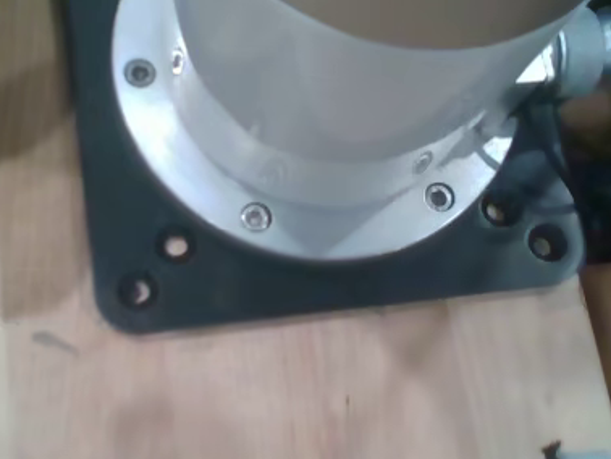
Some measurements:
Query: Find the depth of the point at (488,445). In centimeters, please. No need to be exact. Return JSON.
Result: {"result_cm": 29}
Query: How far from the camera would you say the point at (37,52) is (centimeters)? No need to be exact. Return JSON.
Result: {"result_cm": 30}
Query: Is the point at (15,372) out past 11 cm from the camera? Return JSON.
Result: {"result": true}
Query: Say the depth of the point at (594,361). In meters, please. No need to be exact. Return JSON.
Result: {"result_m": 0.30}
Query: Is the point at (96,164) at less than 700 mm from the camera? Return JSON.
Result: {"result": true}
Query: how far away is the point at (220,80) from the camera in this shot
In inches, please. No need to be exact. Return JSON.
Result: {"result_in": 8}
